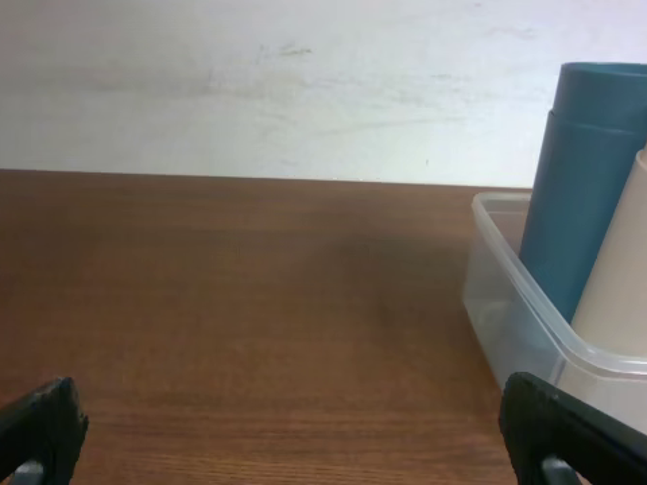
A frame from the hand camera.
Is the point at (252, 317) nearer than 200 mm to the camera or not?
nope
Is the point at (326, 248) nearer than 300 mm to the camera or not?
nope
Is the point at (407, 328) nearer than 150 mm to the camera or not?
nope
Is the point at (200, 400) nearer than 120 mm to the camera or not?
nope
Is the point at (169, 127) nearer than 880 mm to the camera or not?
yep
